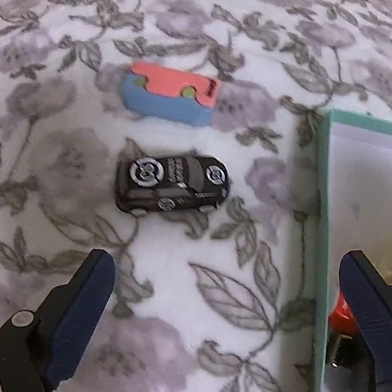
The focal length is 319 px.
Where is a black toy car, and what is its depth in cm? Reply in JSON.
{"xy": [172, 184], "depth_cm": 18.4}
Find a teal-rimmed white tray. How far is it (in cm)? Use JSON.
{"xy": [328, 206], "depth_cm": 18.5}
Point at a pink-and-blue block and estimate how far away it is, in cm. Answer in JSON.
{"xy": [172, 92], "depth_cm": 22.3}
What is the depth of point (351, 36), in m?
0.317
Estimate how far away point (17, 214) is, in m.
0.184
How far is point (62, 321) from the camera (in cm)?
6.9
